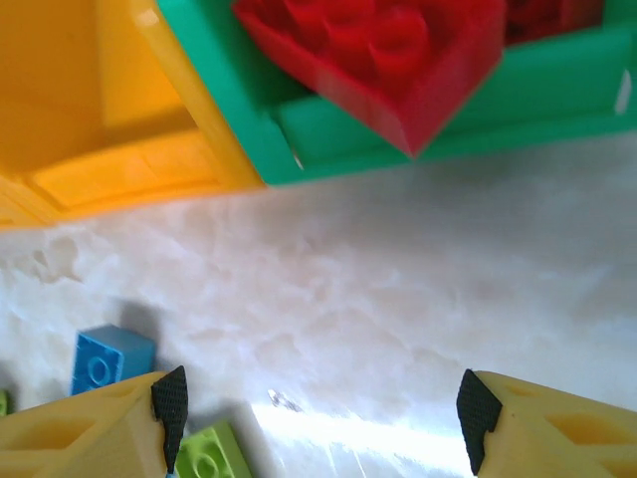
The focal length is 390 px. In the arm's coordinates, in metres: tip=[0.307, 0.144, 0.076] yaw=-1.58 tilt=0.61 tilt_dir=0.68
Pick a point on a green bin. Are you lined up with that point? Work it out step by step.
Green bin: at (328, 139)
Going straight down, the gripper lands at: (389, 332)
Error right in the image ~ -0.009 m
Error up in the image ~ 0.068 m
Image right, in the arm's axes = (cos(yaw), sin(yaw)) = (cos(-1.58), sin(-1.58)) = (-0.009, -1.000)
Image up, in the arm's axes = (-sin(yaw), cos(yaw)) = (1.000, -0.009)
Move = error right * image right + error up * image up = -0.009 * (-0.009, -1.000) + 0.068 * (1.000, -0.009) = (0.068, 0.008) m
Goal = tip + move = (0.307, 0.144) + (0.068, 0.008) = (0.375, 0.152) m
Length of the move = sqrt(0.068**2 + 0.008**2) = 0.068 m
Lined up (within 0.02 m)? 0.068 >= 0.02, so no
